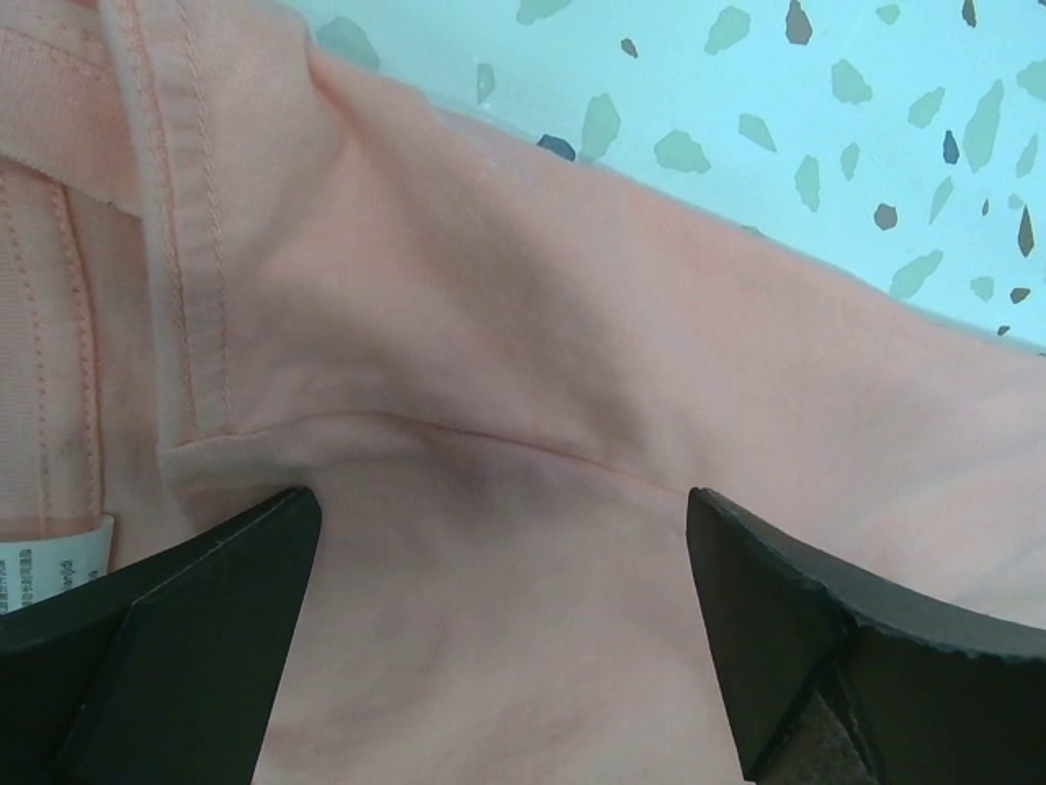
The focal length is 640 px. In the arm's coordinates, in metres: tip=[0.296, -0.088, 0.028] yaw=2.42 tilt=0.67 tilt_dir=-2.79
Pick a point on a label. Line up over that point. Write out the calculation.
Label: at (41, 571)
Where the gripper would land: (482, 482)
Gap right in the picture ~ -0.093 m
Gap up in the picture ~ -0.005 m
Picture right, in the arm's axes = (cos(yaw), sin(yaw)) = (cos(2.42), sin(2.42)) = (-0.751, 0.661)
Picture up, in the arm's axes = (-sin(yaw), cos(yaw)) = (-0.661, -0.751)
Move = gap right * picture right + gap up * picture up = -0.093 * (-0.751, 0.661) + (-0.005) * (-0.661, -0.751) = (0.073, -0.058) m
New position = tip + move = (0.296, -0.088) + (0.073, -0.058) = (0.369, -0.146) m
Length of the move = sqrt(0.073**2 + (-0.058)**2) = 0.093 m
Lined up before moving (within 0.02 m)? 0.093 >= 0.02, so no
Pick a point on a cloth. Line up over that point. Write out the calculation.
Cloth: at (285, 273)
Where the gripper would land: (482, 482)
Gap right in the picture ~ -0.042 m
Gap up in the picture ~ 0.054 m
Picture right, in the arm's axes = (cos(yaw), sin(yaw)) = (cos(2.42), sin(2.42)) = (-0.751, 0.661)
Picture up, in the arm's axes = (-sin(yaw), cos(yaw)) = (-0.661, -0.751)
Move = gap right * picture right + gap up * picture up = -0.042 * (-0.751, 0.661) + 0.054 * (-0.661, -0.751) = (-0.004, -0.068) m
New position = tip + move = (0.296, -0.088) + (-0.004, -0.068) = (0.292, -0.156) m
Length of the move = sqrt((-0.004)**2 + (-0.068)**2) = 0.068 m
Lined up before moving (within 0.02 m)? 0.068 >= 0.02, so no
